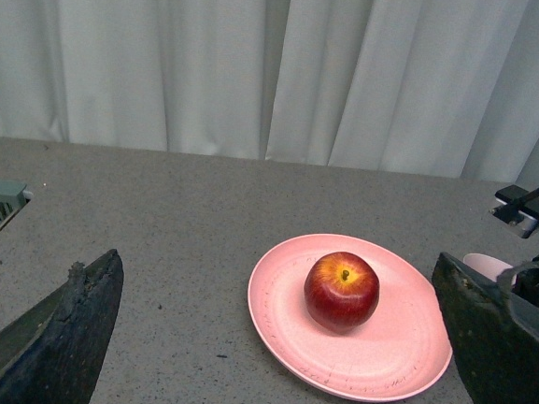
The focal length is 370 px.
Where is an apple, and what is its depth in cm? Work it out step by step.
Pixel: (341, 288)
Edge pixels: (313, 264), (368, 318)
Span in the image = sqrt((368 - 313)^2 + (318 - 264)^2) = 77 px
Actual span ≈ 7.6 cm
Depth = focal length * actual span / span in the image = 370 * 7.6 / 77 = 36.5 cm
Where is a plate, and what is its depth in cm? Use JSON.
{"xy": [395, 355], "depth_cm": 39.1}
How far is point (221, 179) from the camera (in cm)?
67.6
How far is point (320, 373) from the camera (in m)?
0.37
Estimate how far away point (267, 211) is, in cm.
60.2
